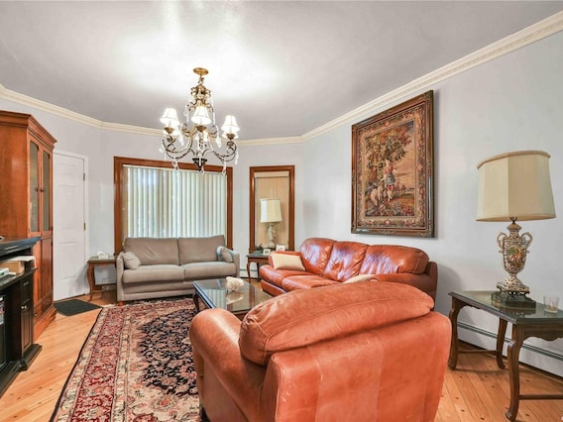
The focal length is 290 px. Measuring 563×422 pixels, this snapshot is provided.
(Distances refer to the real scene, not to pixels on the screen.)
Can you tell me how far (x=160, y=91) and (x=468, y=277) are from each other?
3.99 meters

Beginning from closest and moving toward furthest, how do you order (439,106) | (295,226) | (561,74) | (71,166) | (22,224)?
(561,74) → (22,224) → (439,106) → (71,166) → (295,226)

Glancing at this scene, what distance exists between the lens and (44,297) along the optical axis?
126 inches

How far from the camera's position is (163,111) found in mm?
4297

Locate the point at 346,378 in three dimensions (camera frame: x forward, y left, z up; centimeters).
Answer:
(95, -21, -55)

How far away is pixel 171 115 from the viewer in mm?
2872

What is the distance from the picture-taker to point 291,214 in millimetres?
5669

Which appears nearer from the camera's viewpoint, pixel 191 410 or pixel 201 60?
pixel 191 410

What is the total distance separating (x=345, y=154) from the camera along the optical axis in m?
4.53

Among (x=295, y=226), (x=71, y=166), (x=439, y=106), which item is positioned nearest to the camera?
(x=439, y=106)

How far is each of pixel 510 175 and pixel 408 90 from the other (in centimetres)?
192

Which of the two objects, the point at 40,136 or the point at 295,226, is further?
the point at 295,226

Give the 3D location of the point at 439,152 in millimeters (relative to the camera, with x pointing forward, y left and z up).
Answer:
(3143, -1689, 629)

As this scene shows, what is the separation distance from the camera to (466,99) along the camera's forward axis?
2.90m

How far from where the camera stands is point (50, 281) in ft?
11.1

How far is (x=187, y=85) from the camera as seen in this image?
3.44 metres

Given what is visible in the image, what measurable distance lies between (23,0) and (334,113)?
3.52m

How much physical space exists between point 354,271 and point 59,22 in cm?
365

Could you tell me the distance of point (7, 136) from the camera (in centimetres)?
261

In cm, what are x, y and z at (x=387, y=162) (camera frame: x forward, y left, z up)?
(373, -134, 61)

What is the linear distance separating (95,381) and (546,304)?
3.13 metres

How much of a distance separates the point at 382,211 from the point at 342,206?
86cm

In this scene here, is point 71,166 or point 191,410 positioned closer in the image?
point 191,410
